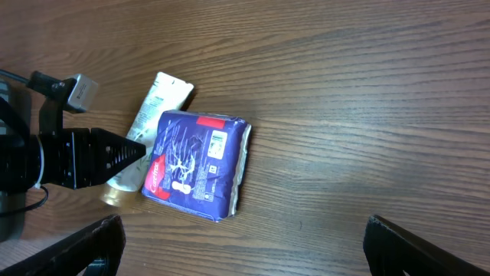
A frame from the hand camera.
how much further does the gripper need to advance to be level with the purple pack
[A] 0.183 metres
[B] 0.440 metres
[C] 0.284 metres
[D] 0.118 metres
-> [A]
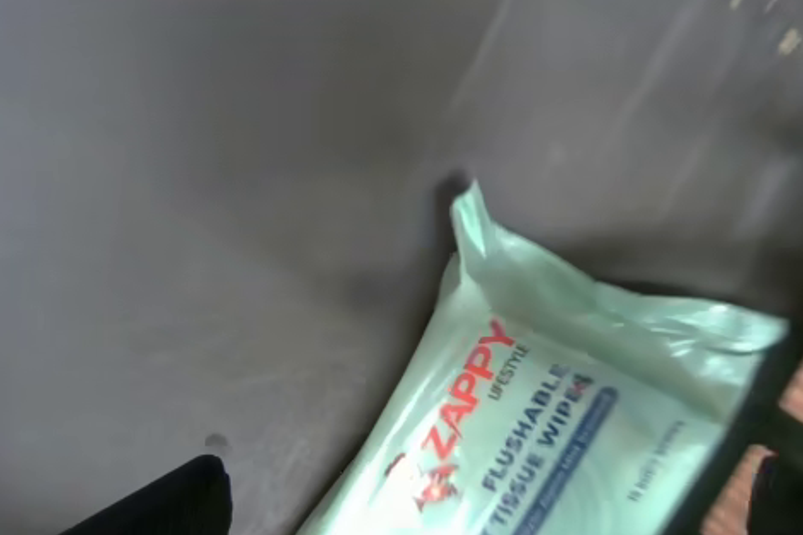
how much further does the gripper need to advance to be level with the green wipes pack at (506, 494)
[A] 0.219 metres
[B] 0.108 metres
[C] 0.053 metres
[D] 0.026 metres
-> [D]
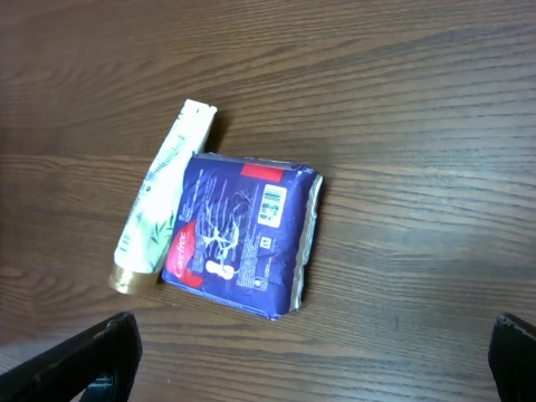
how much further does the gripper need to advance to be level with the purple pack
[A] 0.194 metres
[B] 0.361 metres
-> [A]
